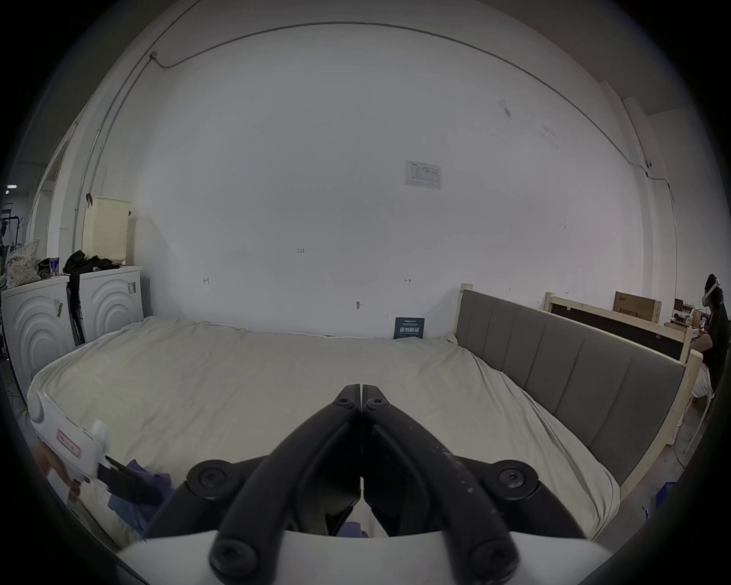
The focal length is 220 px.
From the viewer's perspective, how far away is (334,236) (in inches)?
45.05

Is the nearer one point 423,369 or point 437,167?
point 423,369

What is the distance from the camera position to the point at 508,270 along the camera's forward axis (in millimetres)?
1230

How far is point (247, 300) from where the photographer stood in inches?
45.69

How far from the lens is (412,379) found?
0.722 m

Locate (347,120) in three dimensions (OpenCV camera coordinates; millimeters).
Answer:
(-111, -1044, 1037)

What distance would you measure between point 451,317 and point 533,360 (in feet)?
2.362

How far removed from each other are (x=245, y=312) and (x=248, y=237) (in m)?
0.443

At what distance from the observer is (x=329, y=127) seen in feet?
3.409

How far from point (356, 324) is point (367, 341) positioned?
145mm

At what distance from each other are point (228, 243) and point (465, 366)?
1.410 meters

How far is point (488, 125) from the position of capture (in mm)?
1073

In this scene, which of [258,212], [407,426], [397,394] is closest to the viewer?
[407,426]

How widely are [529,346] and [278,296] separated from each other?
3.976 feet

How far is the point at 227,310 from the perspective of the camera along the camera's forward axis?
45.67 inches

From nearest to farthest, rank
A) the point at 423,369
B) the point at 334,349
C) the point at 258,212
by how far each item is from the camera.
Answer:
1. the point at 423,369
2. the point at 334,349
3. the point at 258,212

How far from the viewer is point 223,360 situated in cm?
71.1

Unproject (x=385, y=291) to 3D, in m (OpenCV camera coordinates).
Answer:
(0.108, -0.012, 1.203)

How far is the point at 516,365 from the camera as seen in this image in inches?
23.94

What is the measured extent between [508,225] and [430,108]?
0.940 m

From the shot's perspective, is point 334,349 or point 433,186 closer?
point 334,349

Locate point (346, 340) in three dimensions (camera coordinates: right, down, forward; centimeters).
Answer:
(-10.2, 24.6, 111.0)
